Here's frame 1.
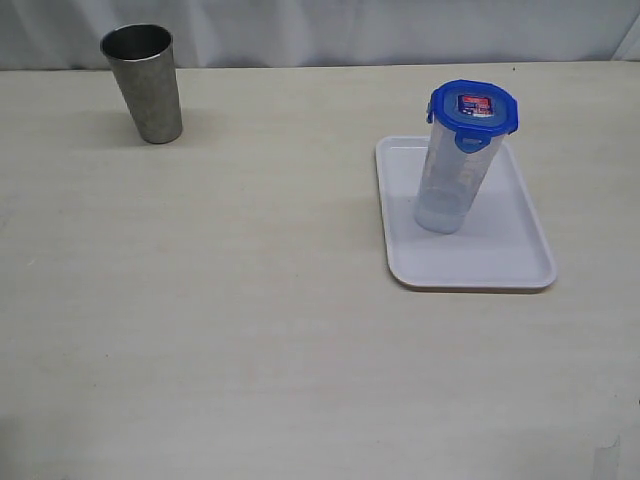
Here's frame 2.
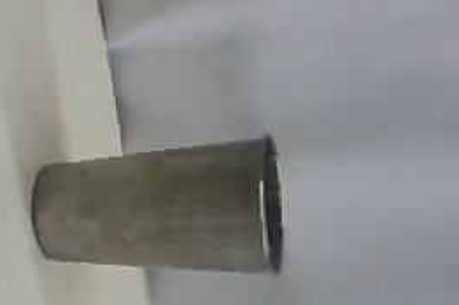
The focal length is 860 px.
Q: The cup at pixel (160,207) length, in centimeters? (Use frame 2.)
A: 16.2
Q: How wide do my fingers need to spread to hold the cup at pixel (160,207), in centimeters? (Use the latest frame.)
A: 7.2
